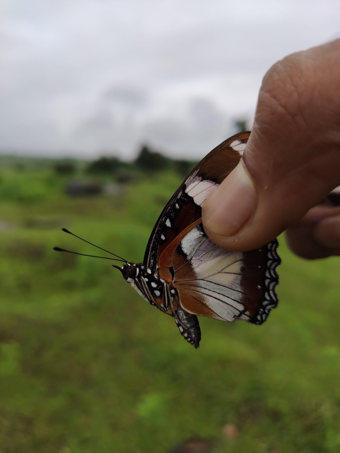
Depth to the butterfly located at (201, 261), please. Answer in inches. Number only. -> 3.2
